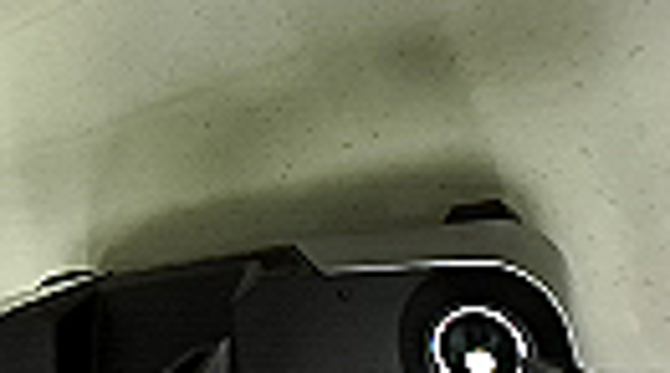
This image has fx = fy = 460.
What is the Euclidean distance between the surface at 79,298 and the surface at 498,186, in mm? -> It's about 483mm.
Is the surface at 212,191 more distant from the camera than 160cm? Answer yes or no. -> No.
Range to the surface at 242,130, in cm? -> I'd say 67.1cm.
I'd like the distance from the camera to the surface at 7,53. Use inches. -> 31.8in or so.
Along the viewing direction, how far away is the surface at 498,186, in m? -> Close to 0.577m.
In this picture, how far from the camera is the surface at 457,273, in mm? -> Roughly 306mm.
